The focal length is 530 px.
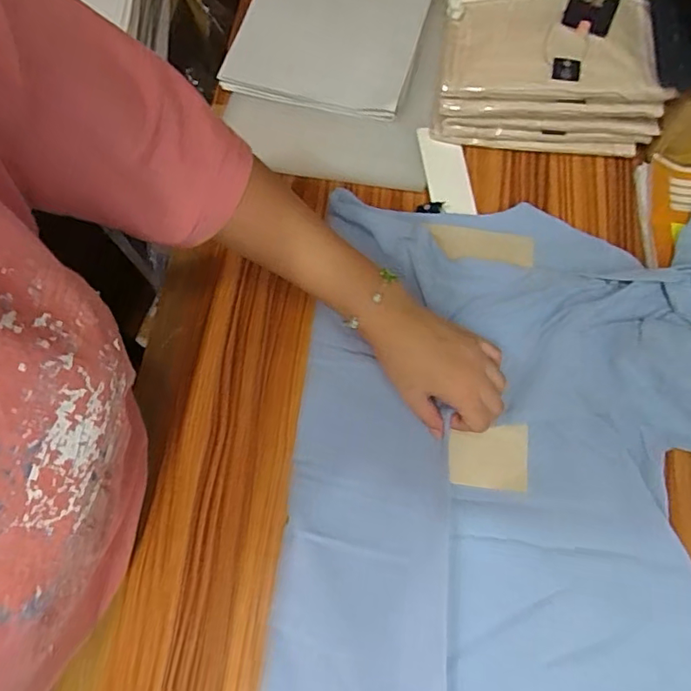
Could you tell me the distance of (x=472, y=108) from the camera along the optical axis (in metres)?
0.52

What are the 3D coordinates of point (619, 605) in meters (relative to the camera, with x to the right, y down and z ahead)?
(0.216, 0.205, 0.419)

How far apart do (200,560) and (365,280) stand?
0.27 metres

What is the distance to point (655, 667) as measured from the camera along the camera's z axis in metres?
0.41

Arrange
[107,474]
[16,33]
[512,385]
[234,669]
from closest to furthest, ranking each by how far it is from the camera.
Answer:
[16,33], [107,474], [234,669], [512,385]

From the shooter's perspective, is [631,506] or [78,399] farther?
[631,506]

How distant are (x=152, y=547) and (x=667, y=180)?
2.016 ft

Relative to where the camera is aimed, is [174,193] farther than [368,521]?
No

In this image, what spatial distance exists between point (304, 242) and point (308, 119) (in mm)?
276

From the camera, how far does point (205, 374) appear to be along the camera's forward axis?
19.66 inches

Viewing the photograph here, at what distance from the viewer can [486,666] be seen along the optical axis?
0.41 m

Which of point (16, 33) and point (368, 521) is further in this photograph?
point (368, 521)

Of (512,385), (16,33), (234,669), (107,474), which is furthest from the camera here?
(512,385)

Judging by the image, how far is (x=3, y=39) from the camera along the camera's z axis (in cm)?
21.8

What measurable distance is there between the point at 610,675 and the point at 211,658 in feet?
1.01

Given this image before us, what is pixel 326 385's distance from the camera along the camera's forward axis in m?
0.48

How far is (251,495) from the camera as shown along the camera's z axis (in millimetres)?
461

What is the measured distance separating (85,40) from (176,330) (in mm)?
283

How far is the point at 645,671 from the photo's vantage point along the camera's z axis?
0.41 meters

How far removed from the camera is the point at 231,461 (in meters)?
0.47

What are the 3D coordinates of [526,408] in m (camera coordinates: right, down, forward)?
(0.160, 0.056, 0.469)

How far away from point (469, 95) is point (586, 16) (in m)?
0.14

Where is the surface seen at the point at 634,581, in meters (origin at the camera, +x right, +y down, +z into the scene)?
(0.231, 0.188, 0.424)
